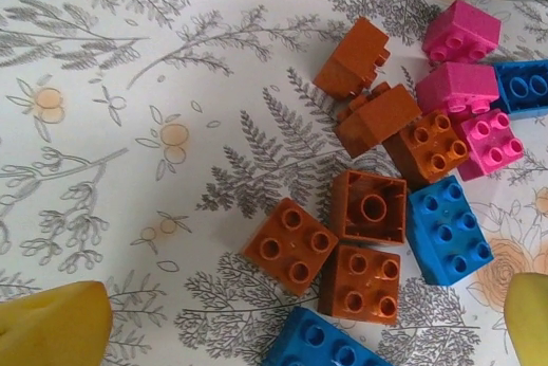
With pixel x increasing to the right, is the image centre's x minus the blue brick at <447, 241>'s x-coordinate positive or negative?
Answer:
negative
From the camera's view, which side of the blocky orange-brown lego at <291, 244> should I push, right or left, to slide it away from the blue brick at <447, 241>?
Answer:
right
